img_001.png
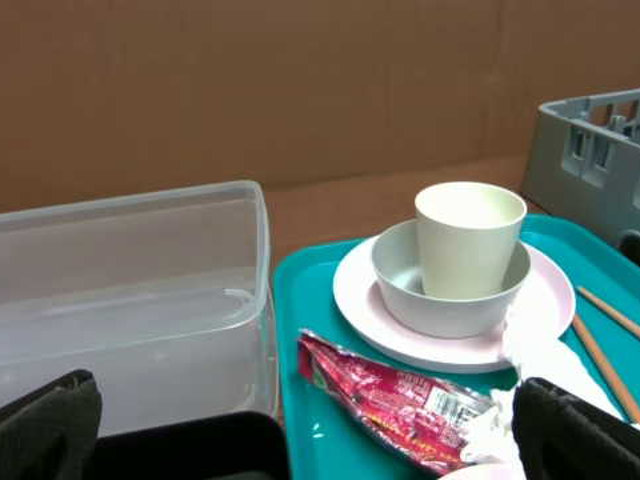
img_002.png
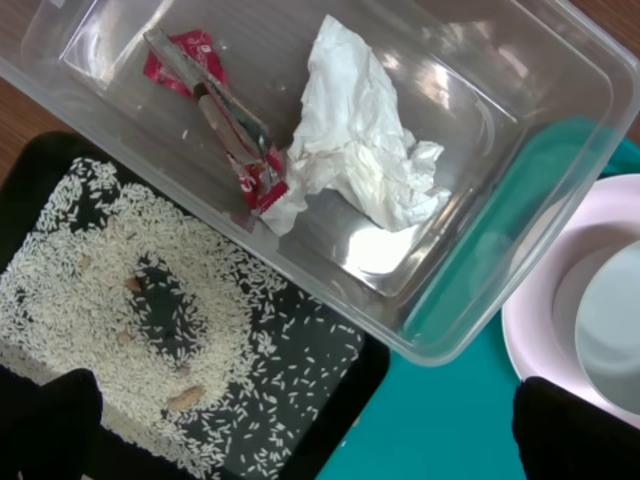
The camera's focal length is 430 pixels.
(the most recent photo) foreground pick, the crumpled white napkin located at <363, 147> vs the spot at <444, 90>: The crumpled white napkin located at <363, 147>.
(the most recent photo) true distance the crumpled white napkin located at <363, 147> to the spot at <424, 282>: 11.0 cm.
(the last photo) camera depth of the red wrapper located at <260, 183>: 27.3 cm.
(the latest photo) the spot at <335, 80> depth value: 25.3 cm.
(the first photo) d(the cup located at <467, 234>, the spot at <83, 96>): 48.9 cm.
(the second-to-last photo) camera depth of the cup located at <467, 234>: 29.7 cm.
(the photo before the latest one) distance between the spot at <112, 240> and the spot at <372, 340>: 24.2 cm.
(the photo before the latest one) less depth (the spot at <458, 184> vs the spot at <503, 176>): The spot at <458, 184>.
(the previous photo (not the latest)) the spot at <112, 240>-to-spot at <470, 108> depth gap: 22.2 cm.
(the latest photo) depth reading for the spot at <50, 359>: 31.1 cm.
